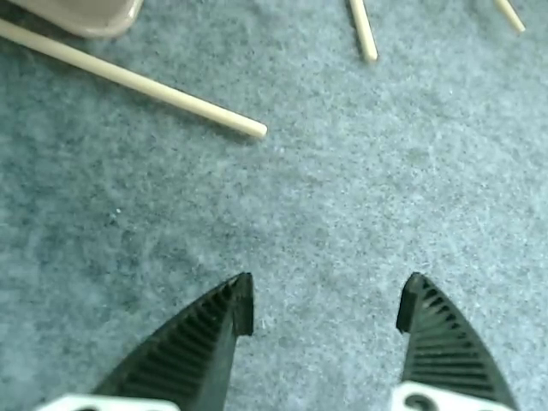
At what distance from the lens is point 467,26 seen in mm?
234

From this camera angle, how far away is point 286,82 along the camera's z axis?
0.192 m

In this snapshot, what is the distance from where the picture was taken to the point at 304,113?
0.633ft

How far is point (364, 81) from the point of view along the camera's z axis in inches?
8.11

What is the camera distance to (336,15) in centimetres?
21.1

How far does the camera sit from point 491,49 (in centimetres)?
23.6

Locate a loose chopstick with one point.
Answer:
[129, 77]

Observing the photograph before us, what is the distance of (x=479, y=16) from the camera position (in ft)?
0.786

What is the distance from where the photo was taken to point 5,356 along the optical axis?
138 mm
